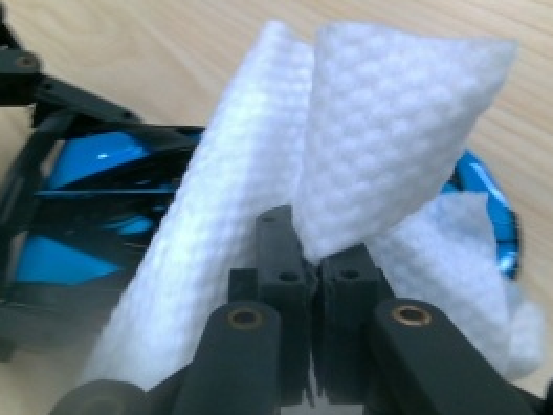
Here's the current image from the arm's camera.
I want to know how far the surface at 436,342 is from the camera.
6.4 centimeters.
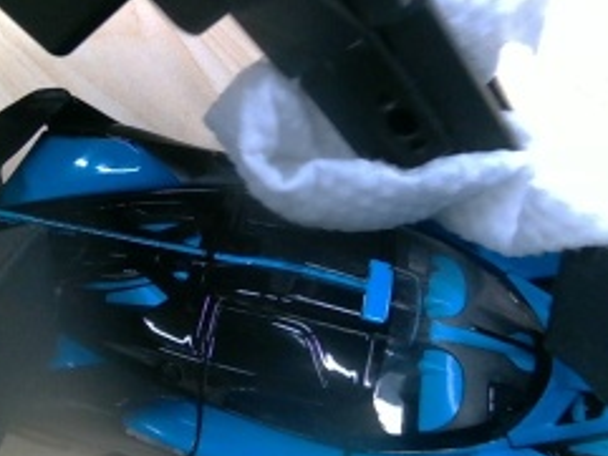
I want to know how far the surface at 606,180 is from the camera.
8.2 centimeters.
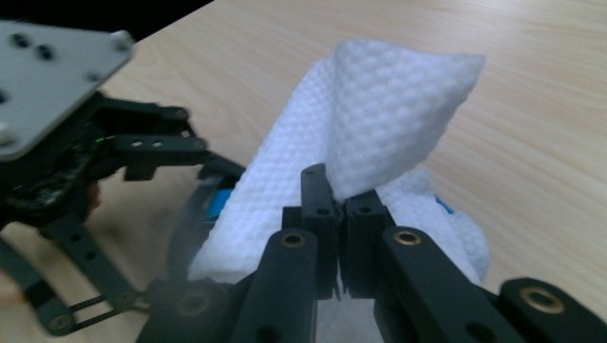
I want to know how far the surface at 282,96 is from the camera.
26.7 centimeters.
